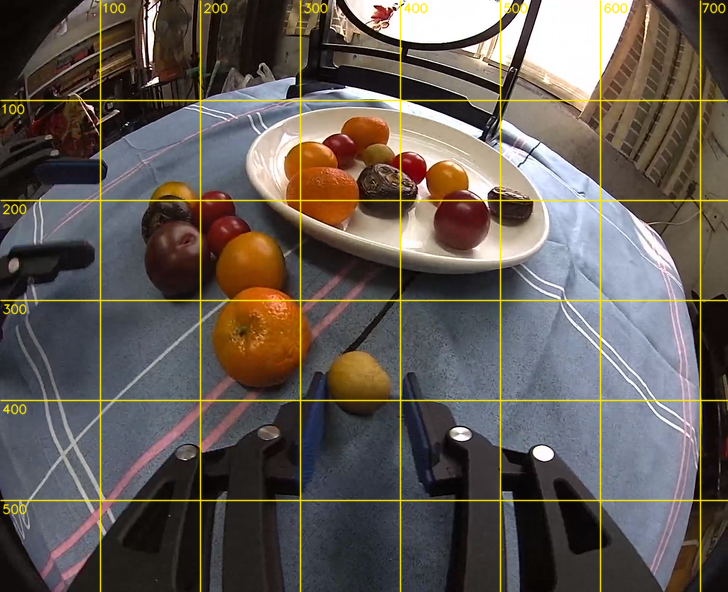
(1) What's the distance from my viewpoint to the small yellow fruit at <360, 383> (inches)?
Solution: Depth: 4.3 inches.
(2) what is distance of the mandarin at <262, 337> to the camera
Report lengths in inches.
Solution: I'd say 4.1 inches.
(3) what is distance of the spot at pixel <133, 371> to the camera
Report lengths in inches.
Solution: That's 4.3 inches.
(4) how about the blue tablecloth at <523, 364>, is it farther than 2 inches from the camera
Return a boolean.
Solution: true
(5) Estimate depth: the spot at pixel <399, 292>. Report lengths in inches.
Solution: Estimated at 6.4 inches.
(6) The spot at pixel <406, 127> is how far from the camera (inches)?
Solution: Somewhere near 10.8 inches.
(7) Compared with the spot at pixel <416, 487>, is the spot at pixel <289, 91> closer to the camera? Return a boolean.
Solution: false
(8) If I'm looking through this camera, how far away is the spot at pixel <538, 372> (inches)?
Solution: Looks like 5.7 inches.
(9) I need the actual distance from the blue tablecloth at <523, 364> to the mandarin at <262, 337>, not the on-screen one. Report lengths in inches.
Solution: Looks like 5.6 inches.
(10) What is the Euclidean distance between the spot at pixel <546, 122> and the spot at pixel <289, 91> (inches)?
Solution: Close to 34.9 inches.
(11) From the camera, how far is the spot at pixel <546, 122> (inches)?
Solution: Around 26.7 inches.
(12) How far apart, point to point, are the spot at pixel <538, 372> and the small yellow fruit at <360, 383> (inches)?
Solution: They're about 4.4 inches apart.
